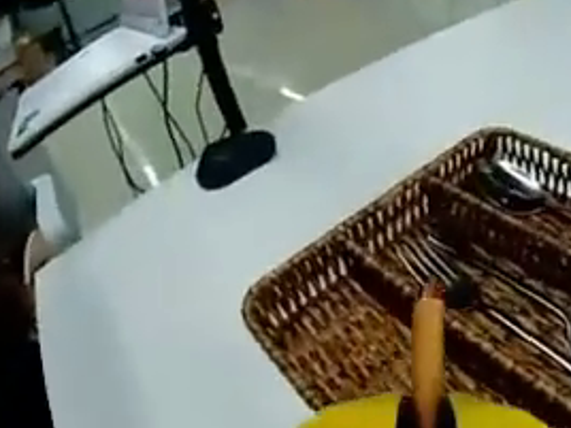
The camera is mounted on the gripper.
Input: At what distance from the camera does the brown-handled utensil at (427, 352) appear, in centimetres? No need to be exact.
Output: Estimated at 11 centimetres.
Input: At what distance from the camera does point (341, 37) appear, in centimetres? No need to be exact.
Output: Estimated at 318 centimetres.
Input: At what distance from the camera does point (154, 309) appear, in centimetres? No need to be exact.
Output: Estimated at 40 centimetres.
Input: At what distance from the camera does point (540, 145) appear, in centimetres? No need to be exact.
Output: Estimated at 31 centimetres.
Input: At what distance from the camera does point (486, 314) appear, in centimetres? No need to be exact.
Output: Estimated at 27 centimetres.
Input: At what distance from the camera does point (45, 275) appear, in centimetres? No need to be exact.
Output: Estimated at 52 centimetres.
